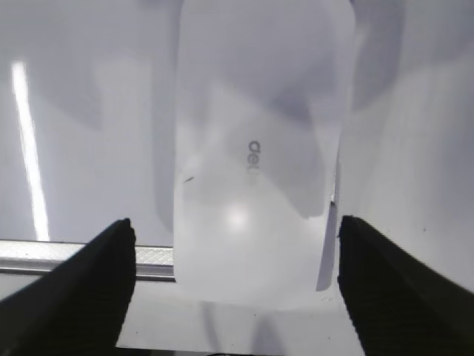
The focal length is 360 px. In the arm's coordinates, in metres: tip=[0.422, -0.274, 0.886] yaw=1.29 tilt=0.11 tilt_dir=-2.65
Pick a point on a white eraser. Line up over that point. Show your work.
White eraser: at (260, 147)
Going straight down, the gripper lands at: (238, 208)
Gap right in the picture ≈ 0.008 m
Gap up in the picture ≈ 0.025 m
Picture right, in the arm's axes = (cos(yaw), sin(yaw)) = (cos(1.29), sin(1.29)) = (0.277, 0.961)
Picture up, in the arm's axes = (-sin(yaw), cos(yaw)) = (-0.961, 0.277)
Move = gap right * picture right + gap up * picture up = 0.008 * (0.277, 0.961) + 0.025 * (-0.961, 0.277) = (-0.022, 0.015) m
Goal = tip + move = (0.422, -0.274) + (-0.022, 0.015) = (0.400, -0.259) m
Distance to move = sqrt((-0.022)^2 + 0.015^2) = 0.027 m
Lined up already (within 0.02 m)? 0.027 >= 0.02, so no
